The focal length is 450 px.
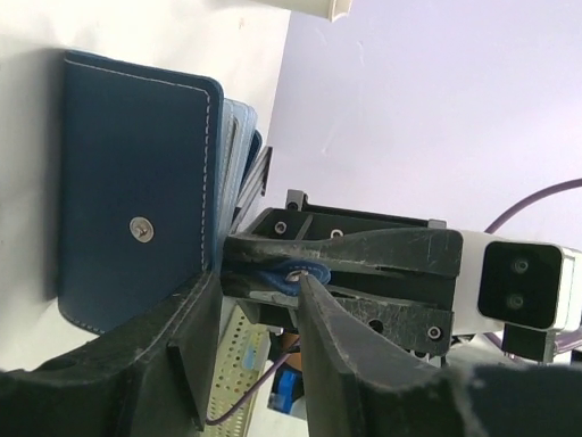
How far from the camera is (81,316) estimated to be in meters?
0.175

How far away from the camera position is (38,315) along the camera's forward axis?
0.176 meters

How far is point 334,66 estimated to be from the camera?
2.279 ft

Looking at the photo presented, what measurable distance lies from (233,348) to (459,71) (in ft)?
1.877

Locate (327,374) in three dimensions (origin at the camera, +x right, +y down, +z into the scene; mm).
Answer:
(5, 23, 64)

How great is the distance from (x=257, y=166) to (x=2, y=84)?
57.8 centimetres

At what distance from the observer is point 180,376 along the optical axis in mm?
85

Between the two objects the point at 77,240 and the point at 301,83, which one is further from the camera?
the point at 301,83

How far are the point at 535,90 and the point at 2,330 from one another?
729 millimetres

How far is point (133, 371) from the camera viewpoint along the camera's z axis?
0.064 metres

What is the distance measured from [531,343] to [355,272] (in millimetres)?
97

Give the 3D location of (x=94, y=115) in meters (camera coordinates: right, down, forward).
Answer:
(-0.066, -0.035, 0.145)

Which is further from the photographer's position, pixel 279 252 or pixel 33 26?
pixel 279 252

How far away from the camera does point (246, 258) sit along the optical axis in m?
0.170

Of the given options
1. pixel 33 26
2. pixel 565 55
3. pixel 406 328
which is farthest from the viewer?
pixel 565 55

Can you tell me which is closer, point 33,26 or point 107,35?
point 33,26

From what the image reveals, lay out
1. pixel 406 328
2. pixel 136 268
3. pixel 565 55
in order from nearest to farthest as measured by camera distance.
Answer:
pixel 136 268 < pixel 406 328 < pixel 565 55

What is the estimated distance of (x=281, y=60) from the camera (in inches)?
27.59

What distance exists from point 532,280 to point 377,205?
0.574m

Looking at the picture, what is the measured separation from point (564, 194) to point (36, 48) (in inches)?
31.39

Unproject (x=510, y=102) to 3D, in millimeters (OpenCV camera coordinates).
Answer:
(331, -174, 679)

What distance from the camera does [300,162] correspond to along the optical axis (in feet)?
2.565

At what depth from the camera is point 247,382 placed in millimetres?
718
